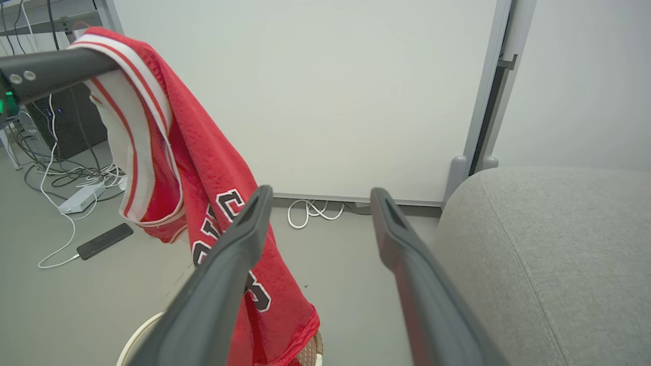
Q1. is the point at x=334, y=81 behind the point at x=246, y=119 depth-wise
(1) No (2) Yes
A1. 1

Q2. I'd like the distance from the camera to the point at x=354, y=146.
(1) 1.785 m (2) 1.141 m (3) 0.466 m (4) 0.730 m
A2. 4

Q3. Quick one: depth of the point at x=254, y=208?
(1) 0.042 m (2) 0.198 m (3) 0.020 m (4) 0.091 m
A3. 4

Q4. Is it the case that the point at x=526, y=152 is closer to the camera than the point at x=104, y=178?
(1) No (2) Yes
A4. 2

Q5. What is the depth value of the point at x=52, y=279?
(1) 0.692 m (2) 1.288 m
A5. 1

